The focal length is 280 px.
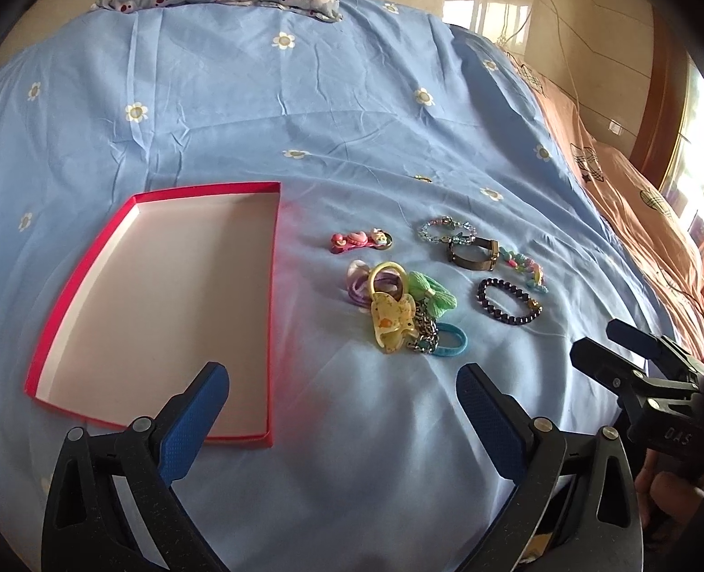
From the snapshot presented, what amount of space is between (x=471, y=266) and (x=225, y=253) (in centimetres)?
24.9

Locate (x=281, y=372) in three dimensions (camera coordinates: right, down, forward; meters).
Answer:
(-0.047, 0.058, 0.176)

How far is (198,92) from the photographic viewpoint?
371mm

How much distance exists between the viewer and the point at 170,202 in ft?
0.945

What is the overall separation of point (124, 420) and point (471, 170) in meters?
0.633

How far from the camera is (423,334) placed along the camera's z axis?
20.6cm

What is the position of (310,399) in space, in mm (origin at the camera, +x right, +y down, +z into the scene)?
(-26, 71, 163)

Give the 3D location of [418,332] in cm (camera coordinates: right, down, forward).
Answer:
(5.1, 3.5, 20.7)

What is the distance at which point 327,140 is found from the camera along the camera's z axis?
1.463ft

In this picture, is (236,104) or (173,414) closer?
(173,414)

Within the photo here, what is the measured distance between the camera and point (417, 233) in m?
0.307

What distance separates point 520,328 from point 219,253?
0.970ft

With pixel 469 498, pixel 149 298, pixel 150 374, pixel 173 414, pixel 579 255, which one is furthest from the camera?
pixel 579 255

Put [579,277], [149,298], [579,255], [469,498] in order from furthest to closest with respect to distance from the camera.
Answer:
[579,255]
[579,277]
[149,298]
[469,498]

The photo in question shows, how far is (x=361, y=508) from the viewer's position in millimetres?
113

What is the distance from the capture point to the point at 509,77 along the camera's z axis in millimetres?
516

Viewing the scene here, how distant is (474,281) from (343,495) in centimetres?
22.3

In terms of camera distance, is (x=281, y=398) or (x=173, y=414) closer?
(x=173, y=414)

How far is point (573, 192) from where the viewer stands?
474 mm

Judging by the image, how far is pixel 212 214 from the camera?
0.973ft

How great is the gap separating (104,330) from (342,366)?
0.209 meters

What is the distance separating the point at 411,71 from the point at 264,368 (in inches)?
25.56

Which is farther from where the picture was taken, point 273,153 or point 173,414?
point 273,153
